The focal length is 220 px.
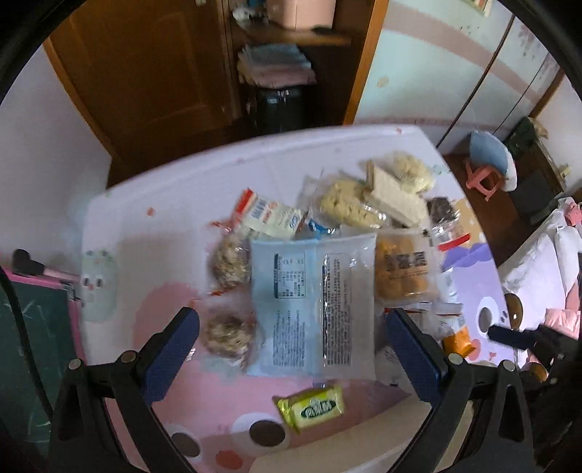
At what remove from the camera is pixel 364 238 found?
0.209 metres

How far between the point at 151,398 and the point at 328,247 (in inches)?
7.28

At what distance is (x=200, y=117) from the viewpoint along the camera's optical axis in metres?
1.072

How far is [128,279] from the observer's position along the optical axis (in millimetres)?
236

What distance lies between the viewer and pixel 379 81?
58.2cm

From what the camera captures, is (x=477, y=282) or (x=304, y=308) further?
(x=477, y=282)

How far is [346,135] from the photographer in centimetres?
32.5

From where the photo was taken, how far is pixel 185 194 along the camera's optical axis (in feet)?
0.912

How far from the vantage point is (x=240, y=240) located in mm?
242

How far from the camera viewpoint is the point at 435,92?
651 millimetres

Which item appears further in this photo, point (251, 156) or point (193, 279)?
point (251, 156)

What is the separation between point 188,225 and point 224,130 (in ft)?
3.796

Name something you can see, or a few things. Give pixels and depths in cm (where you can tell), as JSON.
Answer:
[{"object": "small yellow-green packet", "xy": [312, 406], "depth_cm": 18.6}, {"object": "big pale-blue packet", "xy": [315, 302], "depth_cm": 19.9}, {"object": "green chalkboard", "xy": [48, 333]}, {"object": "nut-cluster bag", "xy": [227, 333], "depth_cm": 19.7}]

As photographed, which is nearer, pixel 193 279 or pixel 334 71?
pixel 193 279

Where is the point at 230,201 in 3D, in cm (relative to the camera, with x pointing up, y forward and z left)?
(5.7, 27.5, 7.5)

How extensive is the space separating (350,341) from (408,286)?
0.282 ft

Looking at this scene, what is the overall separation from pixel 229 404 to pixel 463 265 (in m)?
0.361

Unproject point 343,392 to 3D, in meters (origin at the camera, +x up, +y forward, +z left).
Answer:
(-0.160, 0.204, -0.060)
